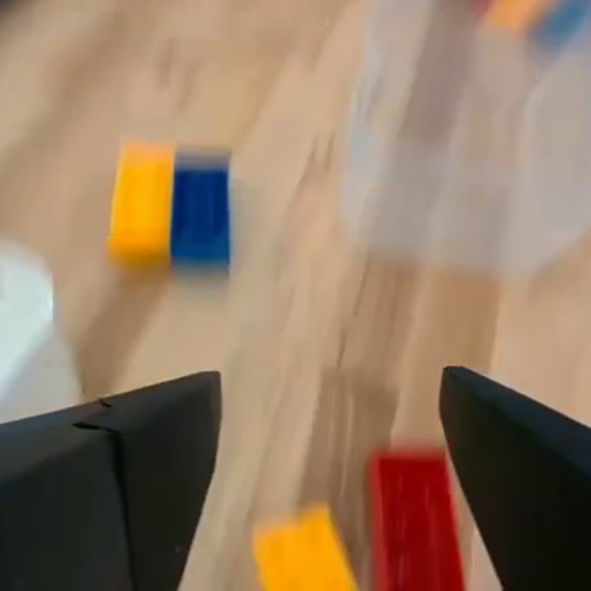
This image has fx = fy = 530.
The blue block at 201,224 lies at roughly 29 centimeters from the camera.
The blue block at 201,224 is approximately 3 centimeters in width.
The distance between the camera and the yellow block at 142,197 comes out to 30 centimeters.
